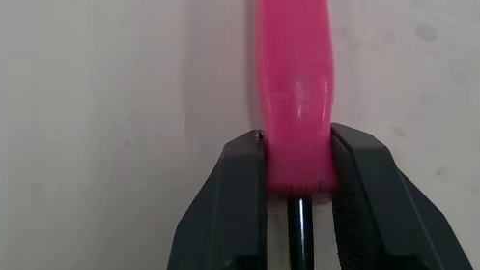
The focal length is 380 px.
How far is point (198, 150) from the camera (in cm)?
11.1
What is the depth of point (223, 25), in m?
0.134
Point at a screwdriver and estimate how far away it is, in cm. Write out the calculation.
Position in the image: (292, 58)
Edges: (264, 126), (329, 125)
Size in the image = √((329 − 264)² + (126 − 125)²) = 65 px
True size ≈ 1.5 cm
Depth = focal length × true size / size in the image = 380 × 1.5 / 65 = 8.8 cm
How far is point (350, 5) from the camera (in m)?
0.144
